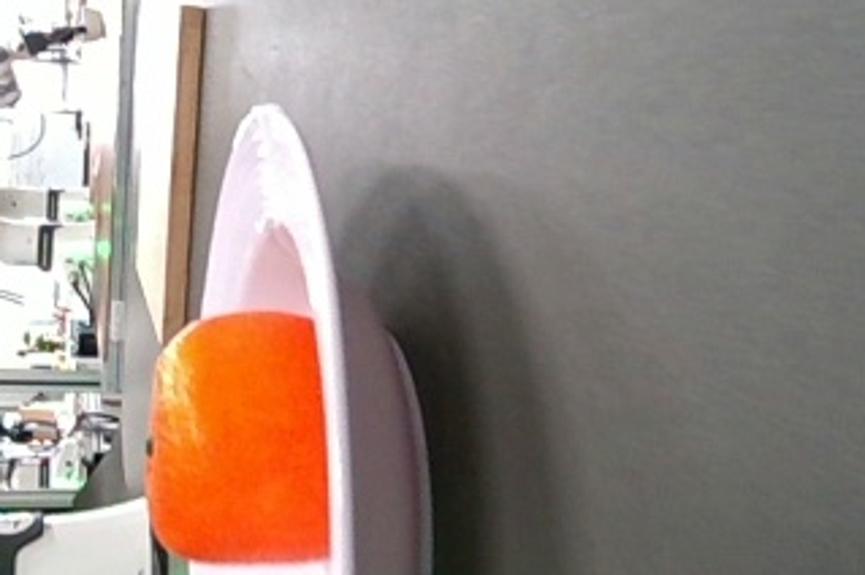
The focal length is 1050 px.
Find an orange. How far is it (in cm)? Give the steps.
Position in the image: (242, 438)
Opposite edges: (232, 314), (241, 563)
Span in the image = √((241 − 232)² + (563 − 314)²) = 249 px
Actual span ≈ 6.2 cm
Distance from the camera = focal length × actual span / span in the image = 1050 × 6.2 / 249 = 26.1 cm
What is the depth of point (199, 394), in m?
0.25
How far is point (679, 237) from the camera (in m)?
0.15
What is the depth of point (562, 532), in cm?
18.0
